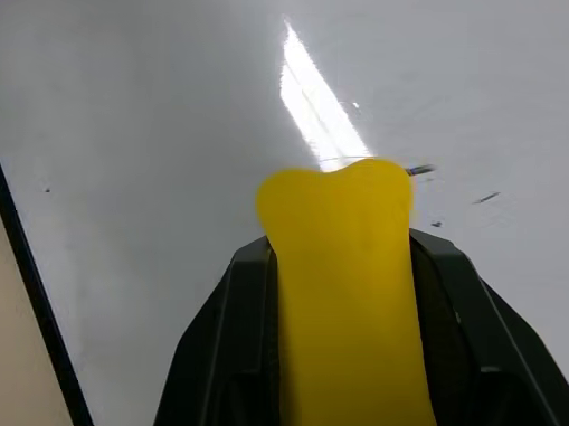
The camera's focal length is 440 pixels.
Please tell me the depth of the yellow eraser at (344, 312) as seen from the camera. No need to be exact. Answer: 8 centimeters
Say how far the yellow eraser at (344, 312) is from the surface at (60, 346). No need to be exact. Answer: 8 centimeters
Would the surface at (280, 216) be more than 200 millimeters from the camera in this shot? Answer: No
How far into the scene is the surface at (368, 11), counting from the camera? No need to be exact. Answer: 13 centimeters
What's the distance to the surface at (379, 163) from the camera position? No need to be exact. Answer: 9 centimeters
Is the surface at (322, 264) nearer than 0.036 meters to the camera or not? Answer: No
